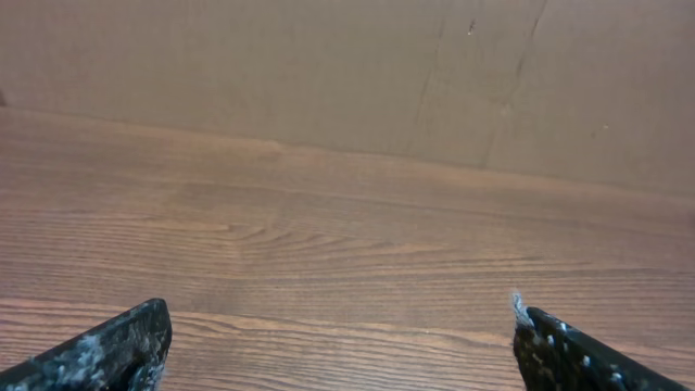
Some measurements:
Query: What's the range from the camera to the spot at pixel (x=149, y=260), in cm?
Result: 33.2 cm.
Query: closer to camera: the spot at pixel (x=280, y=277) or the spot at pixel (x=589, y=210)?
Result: The spot at pixel (x=280, y=277).
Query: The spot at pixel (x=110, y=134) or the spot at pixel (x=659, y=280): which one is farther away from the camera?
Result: The spot at pixel (x=110, y=134).
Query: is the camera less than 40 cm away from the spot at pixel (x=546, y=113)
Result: No.
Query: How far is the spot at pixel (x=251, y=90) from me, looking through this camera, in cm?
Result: 57.7 cm.
